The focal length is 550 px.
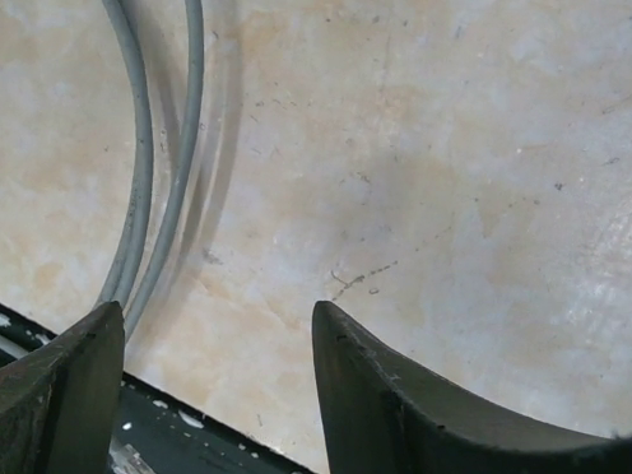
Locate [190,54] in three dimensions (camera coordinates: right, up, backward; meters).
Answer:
(-0.054, 0.079, -0.231)

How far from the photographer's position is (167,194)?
0.253 metres

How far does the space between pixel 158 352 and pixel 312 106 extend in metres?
0.142

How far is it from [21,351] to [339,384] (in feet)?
0.801

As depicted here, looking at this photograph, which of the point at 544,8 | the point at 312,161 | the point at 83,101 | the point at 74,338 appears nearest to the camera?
the point at 74,338

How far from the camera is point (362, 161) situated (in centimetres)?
22.7

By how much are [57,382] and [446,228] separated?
0.169 m

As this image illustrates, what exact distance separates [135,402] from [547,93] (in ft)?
0.761

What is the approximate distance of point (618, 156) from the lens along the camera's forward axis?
20.5 cm

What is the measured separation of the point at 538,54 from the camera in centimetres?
20.5

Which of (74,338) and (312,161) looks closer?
(74,338)

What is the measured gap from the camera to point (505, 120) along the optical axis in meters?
0.212

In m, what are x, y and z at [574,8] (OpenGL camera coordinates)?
(0.086, 0.078, -0.200)

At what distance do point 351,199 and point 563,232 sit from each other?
0.078m

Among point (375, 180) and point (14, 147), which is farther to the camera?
point (14, 147)

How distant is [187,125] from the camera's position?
0.238m

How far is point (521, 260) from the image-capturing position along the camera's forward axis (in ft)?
0.719

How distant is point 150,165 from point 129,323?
0.080 meters

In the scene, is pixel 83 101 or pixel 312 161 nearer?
pixel 312 161

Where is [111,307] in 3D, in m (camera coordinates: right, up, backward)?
(-0.050, -0.017, -0.129)

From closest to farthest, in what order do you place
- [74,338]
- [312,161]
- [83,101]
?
[74,338]
[312,161]
[83,101]

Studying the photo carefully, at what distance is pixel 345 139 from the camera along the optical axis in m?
0.227

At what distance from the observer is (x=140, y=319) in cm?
26.8
